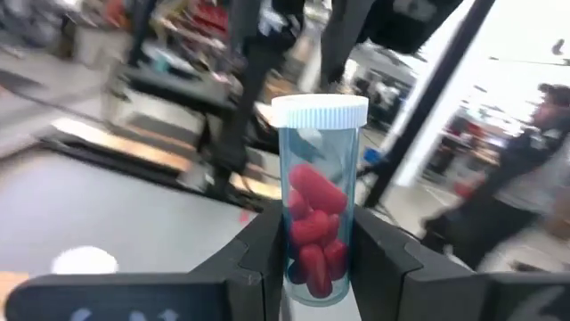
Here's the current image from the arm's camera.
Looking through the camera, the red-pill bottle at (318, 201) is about 8.2 cm away.
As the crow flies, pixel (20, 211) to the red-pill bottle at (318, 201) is 49.9 cm.
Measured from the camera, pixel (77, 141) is 61.3 cm away.
